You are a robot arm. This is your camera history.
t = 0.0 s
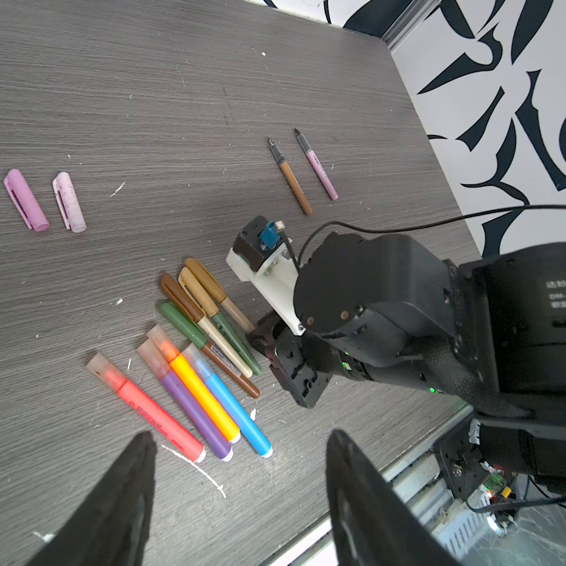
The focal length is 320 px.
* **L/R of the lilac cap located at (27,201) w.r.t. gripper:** Left.
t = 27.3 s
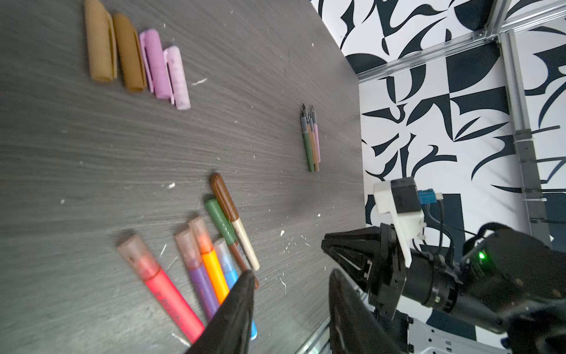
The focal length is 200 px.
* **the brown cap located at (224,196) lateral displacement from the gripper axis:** 7.5 centimeters left.
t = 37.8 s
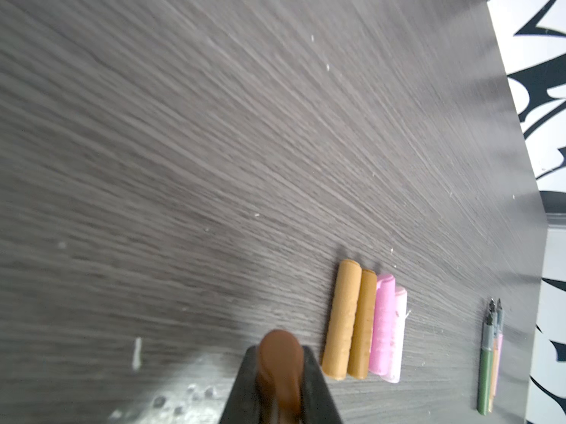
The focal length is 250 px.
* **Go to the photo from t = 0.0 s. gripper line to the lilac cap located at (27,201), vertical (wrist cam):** 1.0 centimeters up.
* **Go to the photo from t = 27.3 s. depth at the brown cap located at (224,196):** 23.6 centimeters.
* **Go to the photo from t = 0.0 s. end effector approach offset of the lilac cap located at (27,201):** 23.1 centimeters.
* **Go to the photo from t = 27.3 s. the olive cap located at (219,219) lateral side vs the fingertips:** Left.
